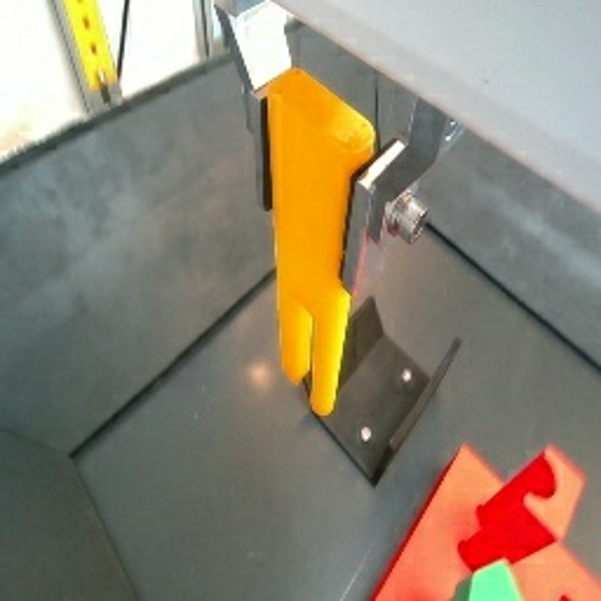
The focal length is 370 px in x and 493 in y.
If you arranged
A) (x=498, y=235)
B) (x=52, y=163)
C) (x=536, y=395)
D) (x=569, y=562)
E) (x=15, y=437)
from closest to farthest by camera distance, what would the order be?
(x=569, y=562), (x=15, y=437), (x=52, y=163), (x=536, y=395), (x=498, y=235)

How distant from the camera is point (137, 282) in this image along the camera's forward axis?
1.292ft

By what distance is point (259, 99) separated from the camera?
0.401ft

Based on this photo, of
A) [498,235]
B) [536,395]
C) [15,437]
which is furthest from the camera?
[498,235]

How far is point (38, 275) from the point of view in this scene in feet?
1.14

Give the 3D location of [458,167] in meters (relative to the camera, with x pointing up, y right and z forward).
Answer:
(0.147, 0.240, 0.530)

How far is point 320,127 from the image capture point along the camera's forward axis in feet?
0.37

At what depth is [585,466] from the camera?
15.25 inches

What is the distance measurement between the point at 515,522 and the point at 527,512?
0.57 inches

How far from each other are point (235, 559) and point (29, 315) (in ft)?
0.84

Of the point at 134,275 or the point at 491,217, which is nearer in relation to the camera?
the point at 134,275

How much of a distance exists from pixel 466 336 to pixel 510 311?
79 mm

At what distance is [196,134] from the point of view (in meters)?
0.43

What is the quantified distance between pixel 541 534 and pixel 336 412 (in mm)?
206

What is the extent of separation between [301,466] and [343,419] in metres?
0.06

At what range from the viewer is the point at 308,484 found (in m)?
0.37

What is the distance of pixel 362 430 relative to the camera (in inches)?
15.00

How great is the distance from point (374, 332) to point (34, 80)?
43.5 cm

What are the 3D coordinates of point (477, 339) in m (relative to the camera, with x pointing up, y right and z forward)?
(-0.034, 0.231, 0.459)

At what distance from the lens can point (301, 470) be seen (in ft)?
1.22

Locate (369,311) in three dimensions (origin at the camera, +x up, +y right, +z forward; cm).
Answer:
(-0.7, 8.9, 43.1)

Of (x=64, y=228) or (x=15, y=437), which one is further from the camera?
(x=64, y=228)

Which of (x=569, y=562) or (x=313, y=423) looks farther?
(x=313, y=423)
